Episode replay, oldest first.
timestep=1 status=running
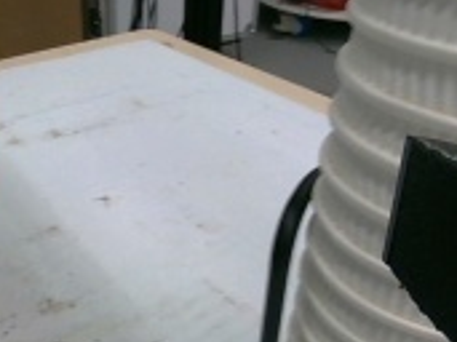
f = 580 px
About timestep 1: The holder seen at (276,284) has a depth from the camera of 7.6 in.
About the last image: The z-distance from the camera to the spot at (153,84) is 24.5 in.
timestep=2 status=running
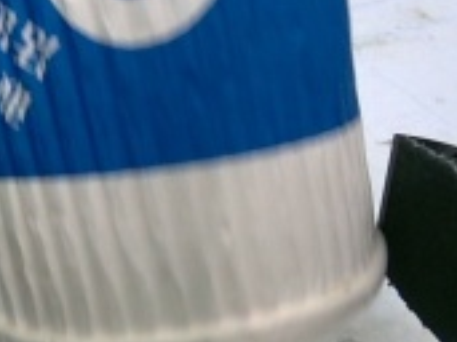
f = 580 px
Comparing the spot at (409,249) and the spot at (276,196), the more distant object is the spot at (409,249).
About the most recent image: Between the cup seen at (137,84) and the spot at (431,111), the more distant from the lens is the spot at (431,111).
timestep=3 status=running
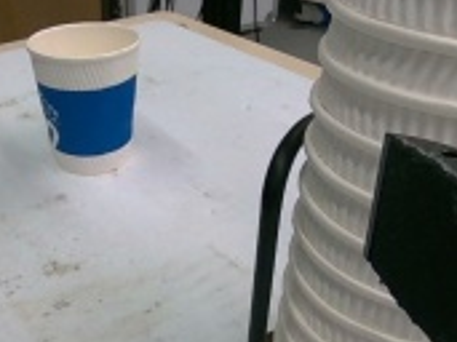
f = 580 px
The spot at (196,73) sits 23.6 in from the camera.
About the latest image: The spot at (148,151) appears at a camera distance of 17.8 in.
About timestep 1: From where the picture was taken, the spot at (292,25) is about 130.7 in away.
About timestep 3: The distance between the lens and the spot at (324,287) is 7.4 in.
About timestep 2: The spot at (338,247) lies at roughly 3.5 in from the camera.
